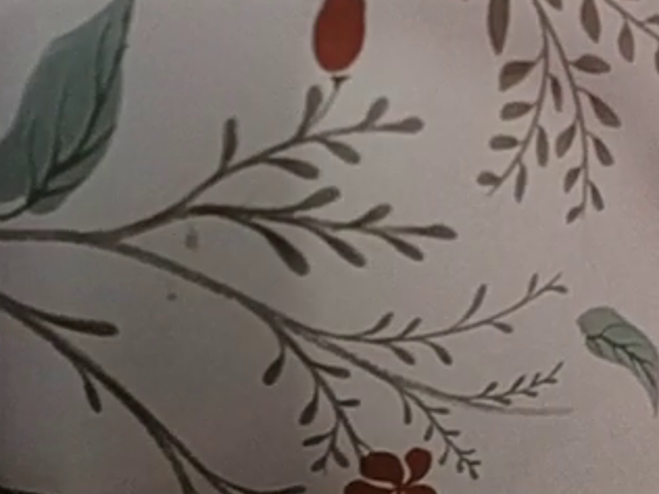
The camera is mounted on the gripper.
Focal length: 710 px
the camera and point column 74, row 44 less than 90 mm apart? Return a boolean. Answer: True
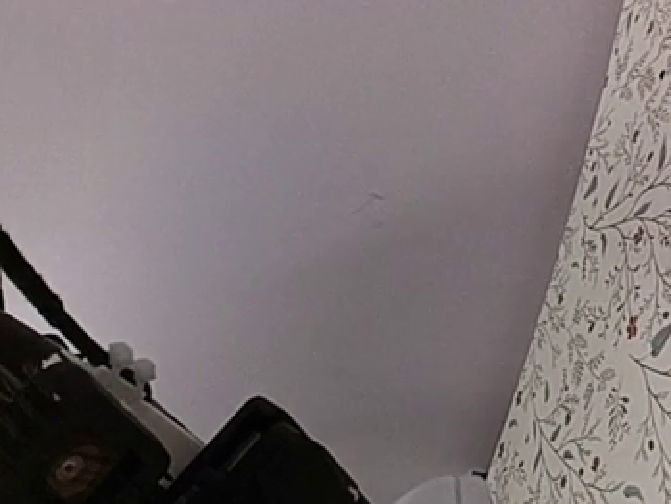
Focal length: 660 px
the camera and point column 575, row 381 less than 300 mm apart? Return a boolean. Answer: False
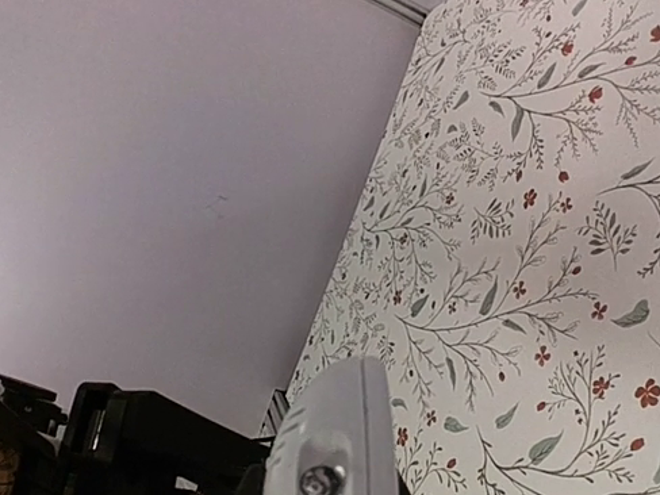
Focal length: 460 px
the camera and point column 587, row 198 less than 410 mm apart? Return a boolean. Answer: True
